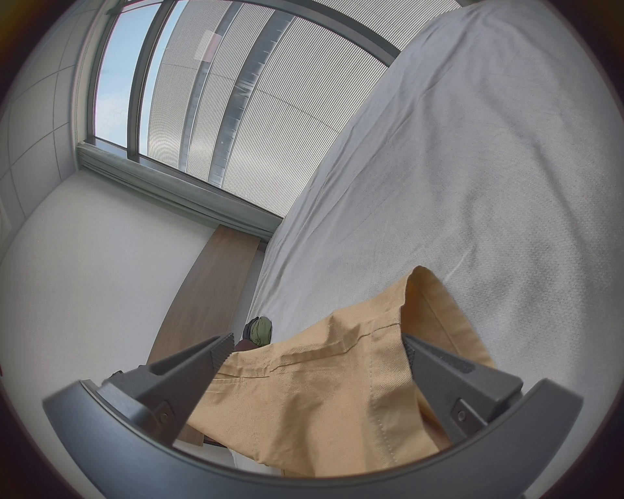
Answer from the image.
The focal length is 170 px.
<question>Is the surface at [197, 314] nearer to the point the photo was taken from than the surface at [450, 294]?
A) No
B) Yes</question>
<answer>A)</answer>
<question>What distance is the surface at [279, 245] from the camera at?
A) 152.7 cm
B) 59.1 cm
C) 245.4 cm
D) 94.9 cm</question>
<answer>D)</answer>
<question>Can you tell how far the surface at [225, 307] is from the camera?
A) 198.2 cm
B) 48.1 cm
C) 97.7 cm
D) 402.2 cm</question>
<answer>C)</answer>
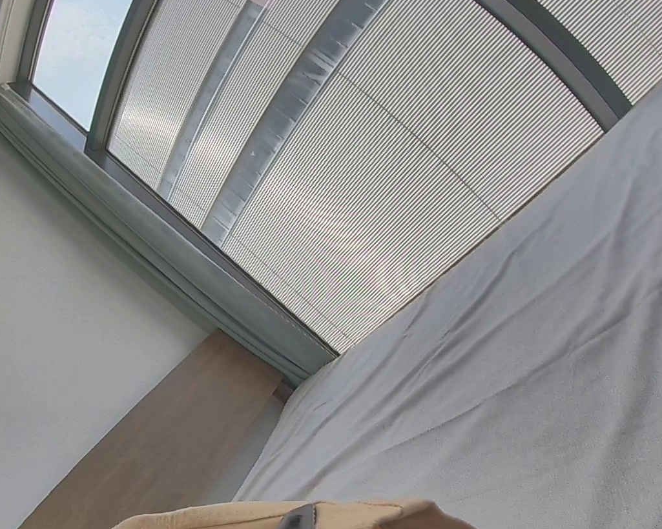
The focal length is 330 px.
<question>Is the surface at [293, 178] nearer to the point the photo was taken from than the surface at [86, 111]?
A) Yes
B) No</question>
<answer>A)</answer>
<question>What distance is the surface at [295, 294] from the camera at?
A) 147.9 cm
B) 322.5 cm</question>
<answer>A)</answer>
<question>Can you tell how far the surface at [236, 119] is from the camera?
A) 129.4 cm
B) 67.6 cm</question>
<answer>A)</answer>
